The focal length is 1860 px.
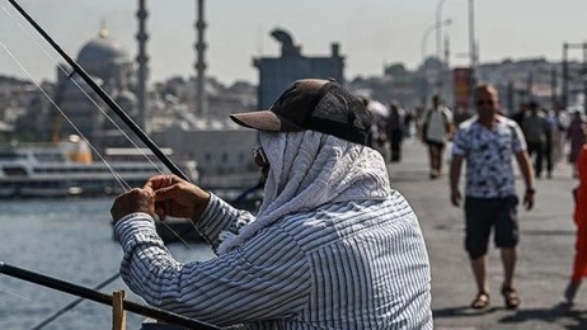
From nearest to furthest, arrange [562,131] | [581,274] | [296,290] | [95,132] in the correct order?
[296,290]
[581,274]
[95,132]
[562,131]

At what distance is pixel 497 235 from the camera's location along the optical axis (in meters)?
13.5

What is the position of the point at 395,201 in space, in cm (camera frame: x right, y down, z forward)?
(25, 9, 448)

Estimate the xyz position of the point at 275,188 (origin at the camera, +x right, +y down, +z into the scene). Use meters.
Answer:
(-0.04, 0.06, 4.36)

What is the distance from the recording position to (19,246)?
3078 inches

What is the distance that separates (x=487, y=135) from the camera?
13508mm

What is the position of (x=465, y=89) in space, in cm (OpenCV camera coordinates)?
(591, -260, 6395)

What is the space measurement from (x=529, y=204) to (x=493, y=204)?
3.20 ft

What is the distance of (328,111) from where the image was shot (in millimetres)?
4294

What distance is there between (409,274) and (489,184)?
357 inches

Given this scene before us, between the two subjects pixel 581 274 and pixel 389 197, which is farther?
pixel 581 274

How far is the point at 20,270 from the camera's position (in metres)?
4.43

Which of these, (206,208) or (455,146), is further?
(455,146)

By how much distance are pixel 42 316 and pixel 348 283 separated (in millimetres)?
34122

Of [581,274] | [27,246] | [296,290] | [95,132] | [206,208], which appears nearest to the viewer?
[296,290]

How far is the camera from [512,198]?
44.4ft

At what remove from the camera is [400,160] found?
47265 mm

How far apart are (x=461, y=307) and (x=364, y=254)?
927cm

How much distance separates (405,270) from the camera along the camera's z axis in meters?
4.37

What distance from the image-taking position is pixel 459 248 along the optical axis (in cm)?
1854

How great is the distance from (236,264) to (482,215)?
30.6ft

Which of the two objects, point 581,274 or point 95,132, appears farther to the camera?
point 95,132

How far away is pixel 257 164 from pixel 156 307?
438 millimetres
